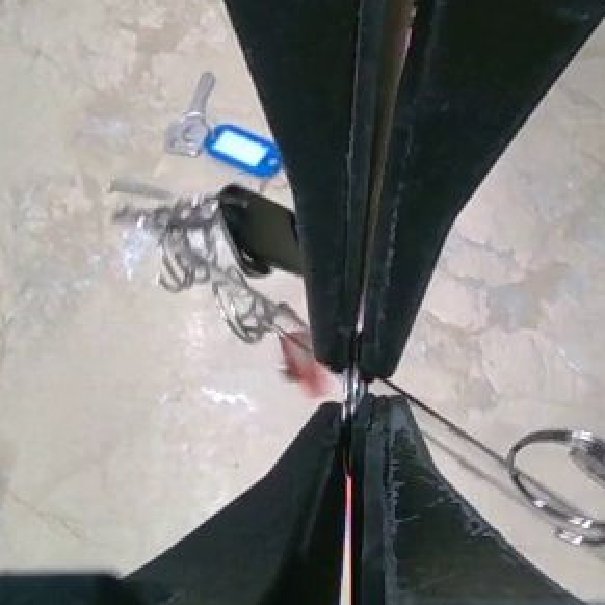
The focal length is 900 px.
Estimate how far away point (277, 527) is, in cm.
9.5
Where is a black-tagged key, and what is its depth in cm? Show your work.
Position in the image: (254, 217)
Edges: (253, 191), (269, 273)
Apparent size = sqrt((269 - 253)**2 + (273 - 191)**2) = 84 px
Real size ~ 4.4 cm
Distance from the camera = focal length * real size / apparent size = 900 * 4.4 / 84 = 47.1 cm
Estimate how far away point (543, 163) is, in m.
0.463
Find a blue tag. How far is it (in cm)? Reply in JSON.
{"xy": [235, 144], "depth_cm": 49.2}
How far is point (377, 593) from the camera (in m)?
0.079
